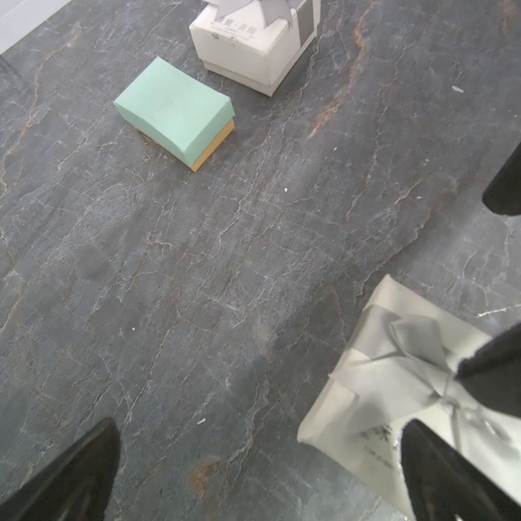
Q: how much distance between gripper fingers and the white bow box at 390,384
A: around 50 mm
